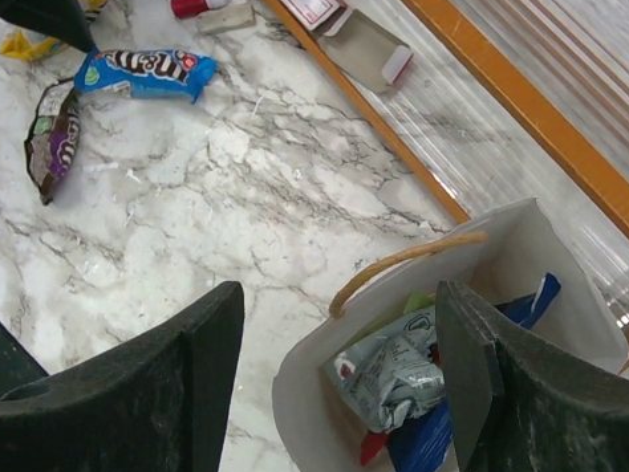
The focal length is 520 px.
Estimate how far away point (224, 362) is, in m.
0.127
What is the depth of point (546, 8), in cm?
49.0
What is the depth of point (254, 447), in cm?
42.2
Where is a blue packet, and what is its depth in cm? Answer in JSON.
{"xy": [153, 72], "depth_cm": 46.3}
